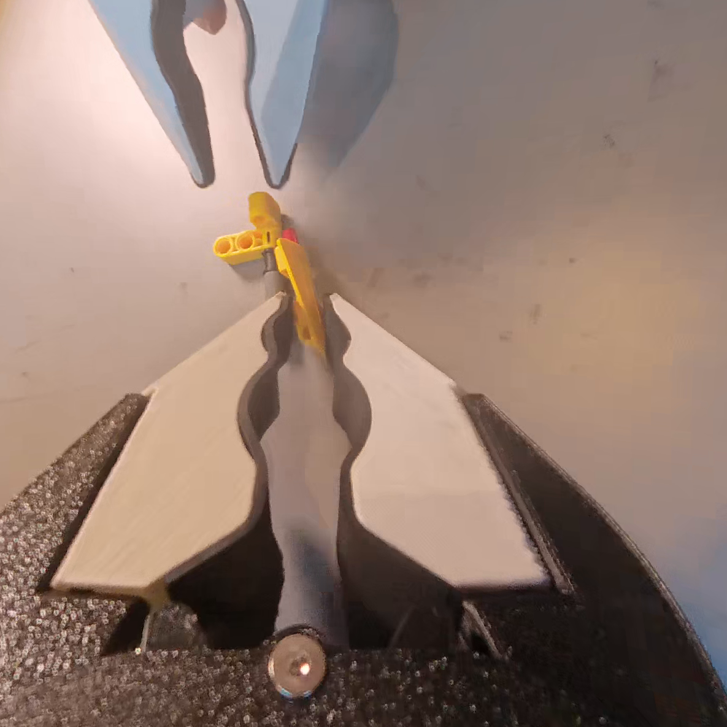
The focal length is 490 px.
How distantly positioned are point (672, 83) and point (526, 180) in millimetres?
44

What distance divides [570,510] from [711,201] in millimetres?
106

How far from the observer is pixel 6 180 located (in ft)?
0.663

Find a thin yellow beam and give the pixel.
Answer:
(302, 296)

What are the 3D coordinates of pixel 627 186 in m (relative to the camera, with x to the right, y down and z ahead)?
(0.072, -0.049, 0.144)

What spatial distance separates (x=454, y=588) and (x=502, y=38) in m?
0.164

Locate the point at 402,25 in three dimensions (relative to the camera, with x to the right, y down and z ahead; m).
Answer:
(0.012, -0.115, 0.168)

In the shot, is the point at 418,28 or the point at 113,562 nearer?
the point at 113,562

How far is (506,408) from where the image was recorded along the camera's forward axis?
0.142 meters

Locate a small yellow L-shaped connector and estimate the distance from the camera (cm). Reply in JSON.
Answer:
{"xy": [249, 238], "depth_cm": 16.1}

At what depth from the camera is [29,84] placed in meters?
0.208

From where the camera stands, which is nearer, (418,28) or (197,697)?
(197,697)

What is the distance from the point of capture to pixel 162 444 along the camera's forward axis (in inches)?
3.22

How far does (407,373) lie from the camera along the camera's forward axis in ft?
0.341

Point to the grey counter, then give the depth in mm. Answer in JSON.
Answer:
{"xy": [616, 209], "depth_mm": 143}

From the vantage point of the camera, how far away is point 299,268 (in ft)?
0.480

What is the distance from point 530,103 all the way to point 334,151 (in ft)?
0.203

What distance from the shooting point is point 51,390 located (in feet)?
0.587

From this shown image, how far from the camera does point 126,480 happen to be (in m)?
0.075
